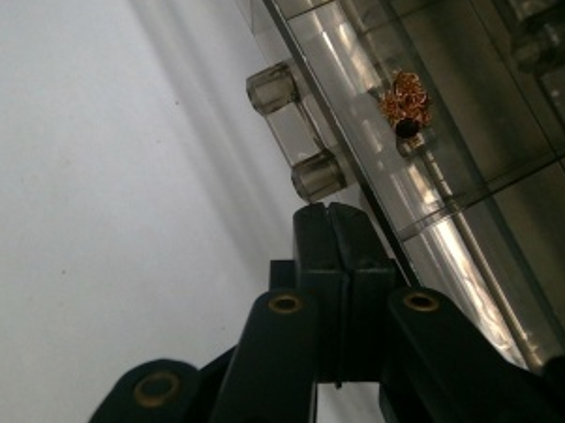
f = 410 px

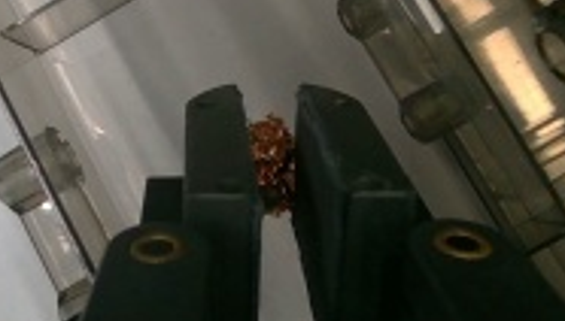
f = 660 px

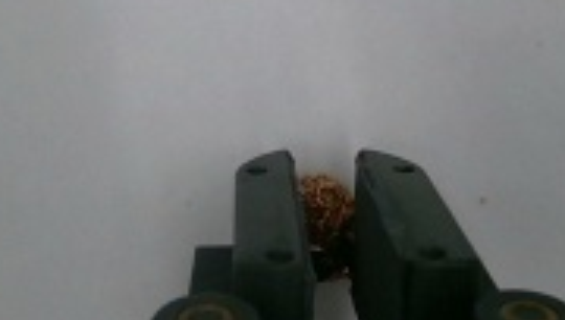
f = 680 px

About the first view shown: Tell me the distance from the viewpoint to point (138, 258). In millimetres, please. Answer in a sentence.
The estimated depth of point (138, 258) from the camera is 151 millimeters.
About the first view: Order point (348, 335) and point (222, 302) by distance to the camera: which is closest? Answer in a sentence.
Measured from the camera, the closer of point (348, 335) and point (222, 302) is point (348, 335).
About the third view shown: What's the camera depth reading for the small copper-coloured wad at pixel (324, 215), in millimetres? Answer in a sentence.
In camera coordinates, the small copper-coloured wad at pixel (324, 215) has a depth of 92 millimeters.
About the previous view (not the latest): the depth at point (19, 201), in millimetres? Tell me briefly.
The camera sees point (19, 201) at a depth of 106 millimeters.
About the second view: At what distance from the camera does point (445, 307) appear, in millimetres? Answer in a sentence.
From where the picture was taken, point (445, 307) is about 65 millimeters away.
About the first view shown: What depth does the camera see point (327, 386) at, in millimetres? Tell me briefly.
Point (327, 386) appears at a camera distance of 146 millimeters.
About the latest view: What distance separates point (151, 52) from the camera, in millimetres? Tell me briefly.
The scene depth at point (151, 52) is 114 millimeters.
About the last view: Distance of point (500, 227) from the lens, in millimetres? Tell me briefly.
Point (500, 227) has a depth from the camera of 113 millimeters.
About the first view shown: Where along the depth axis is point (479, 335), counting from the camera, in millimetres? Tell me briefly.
From the lens, point (479, 335) is about 61 millimeters away.
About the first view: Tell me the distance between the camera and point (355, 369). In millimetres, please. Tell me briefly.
From the lens, point (355, 369) is about 79 millimeters away.
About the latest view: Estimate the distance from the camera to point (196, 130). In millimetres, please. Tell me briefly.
Looking through the camera, point (196, 130) is about 113 millimeters away.
